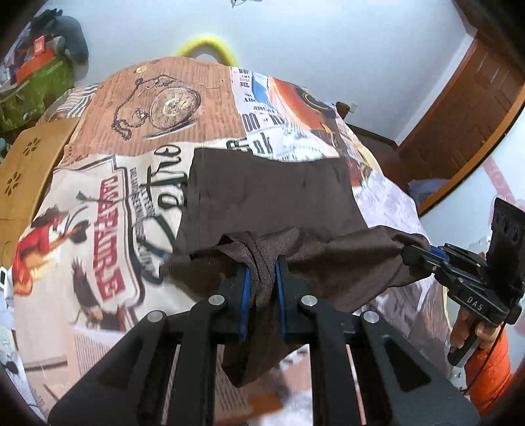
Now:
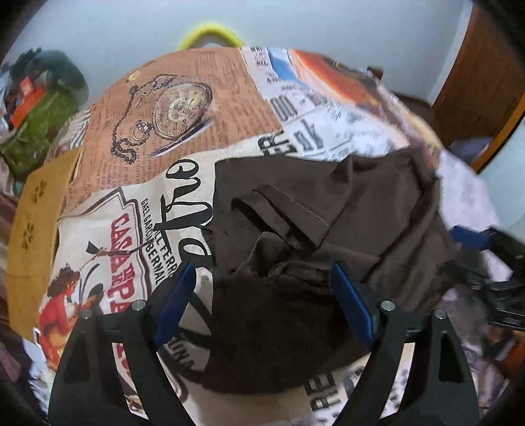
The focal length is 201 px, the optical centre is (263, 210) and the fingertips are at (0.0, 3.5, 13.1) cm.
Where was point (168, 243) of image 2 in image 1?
[150, 195]
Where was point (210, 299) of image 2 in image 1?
[176, 226]
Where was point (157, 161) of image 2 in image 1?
[147, 143]
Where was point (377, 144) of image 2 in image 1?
[312, 156]
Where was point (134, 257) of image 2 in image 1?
[120, 203]
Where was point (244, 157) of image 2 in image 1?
[216, 148]
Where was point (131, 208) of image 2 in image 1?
[121, 172]
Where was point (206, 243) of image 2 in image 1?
[180, 196]
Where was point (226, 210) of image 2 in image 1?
[198, 178]
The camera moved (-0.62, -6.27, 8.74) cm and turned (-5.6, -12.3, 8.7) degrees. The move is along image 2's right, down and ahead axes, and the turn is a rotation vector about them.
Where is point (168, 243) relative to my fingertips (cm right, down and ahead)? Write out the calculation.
In image 1: (150, 195)
Lens distortion: large, but it has little effect on this depth
Corrected for the turn = (150, 195) rotated by (5.6, 12.3, -8.7) degrees = (198, 190)
Disparity in y = 190 - 243 = -53 px
Pixels from centre = 190 - 210 = -20 px
Depth = (focal length · move down - pixels from centre · move ahead) / disparity = (201 · (-6.27) - (-20) · 8.74) / (-53) = (-1260.27 - (-174.8)) / (-53) = -1085.47 / (-53) = 20.5 cm
Right of the camera ≈ -10.6 cm
Down from the camera ≈ 3.6 cm
Offset = (right, down, depth) - fingertips = (-10.6, 3.6, 20.5) - (0.0, 3.5, 13.1) = (-10.6, 0.1, 7.4) cm
Between the fingers? no
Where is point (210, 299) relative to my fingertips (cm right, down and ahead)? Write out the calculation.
In image 1: (176, 226)
Lens distortion: too large to triangulate
Depth by eye ≈ 14.5 cm
Right of the camera ≈ -4.2 cm
Down from the camera ≈ 7.1 cm
Offset = (right, down, depth) - fingertips = (-4.2, 7.1, 14.5) - (0.0, 3.5, 13.1) = (-4.2, 3.6, 1.4) cm
Between the fingers? no
